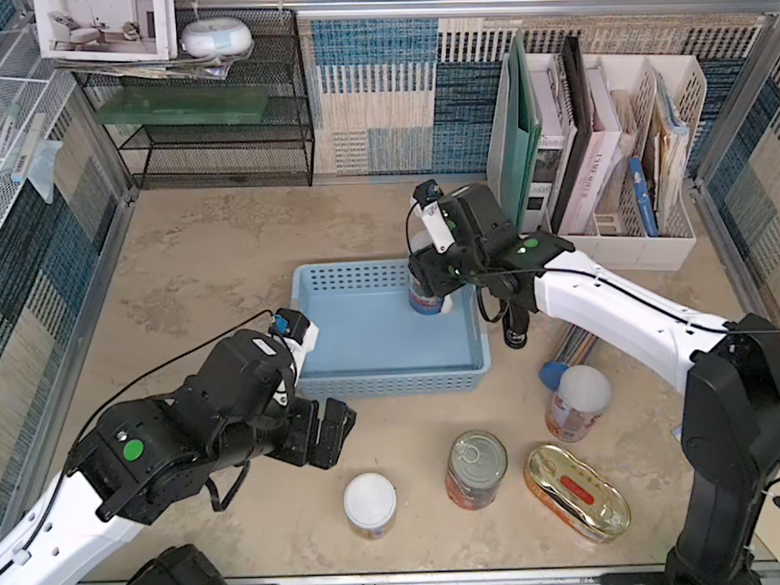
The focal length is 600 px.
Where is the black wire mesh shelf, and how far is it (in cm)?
(275, 151), 121.4 cm
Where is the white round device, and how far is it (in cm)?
(210, 36), 87.0 cm
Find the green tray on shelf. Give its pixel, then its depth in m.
(212, 105), 1.036 m
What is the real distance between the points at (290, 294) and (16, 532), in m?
0.553
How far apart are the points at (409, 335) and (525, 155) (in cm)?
36.1
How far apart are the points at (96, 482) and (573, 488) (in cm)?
61.5
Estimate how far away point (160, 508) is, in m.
0.456
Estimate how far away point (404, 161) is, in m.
1.243
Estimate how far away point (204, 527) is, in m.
0.825
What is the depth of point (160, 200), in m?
1.215
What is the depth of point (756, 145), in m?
1.099
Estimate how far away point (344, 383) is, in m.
0.908
